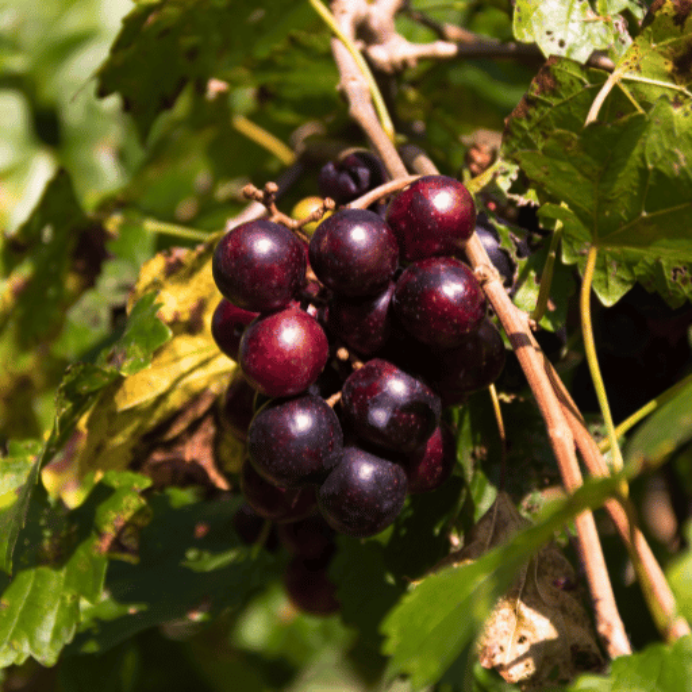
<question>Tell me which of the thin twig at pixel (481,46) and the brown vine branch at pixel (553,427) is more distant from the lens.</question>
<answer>thin twig</answer>
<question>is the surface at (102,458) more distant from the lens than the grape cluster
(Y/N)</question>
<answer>Y.</answer>
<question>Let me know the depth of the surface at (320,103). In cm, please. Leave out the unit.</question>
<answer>41.6</answer>
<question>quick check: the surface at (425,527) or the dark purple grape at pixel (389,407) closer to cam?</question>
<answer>dark purple grape at pixel (389,407)</answer>
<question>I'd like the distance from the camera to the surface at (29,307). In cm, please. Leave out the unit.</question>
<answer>40.2</answer>
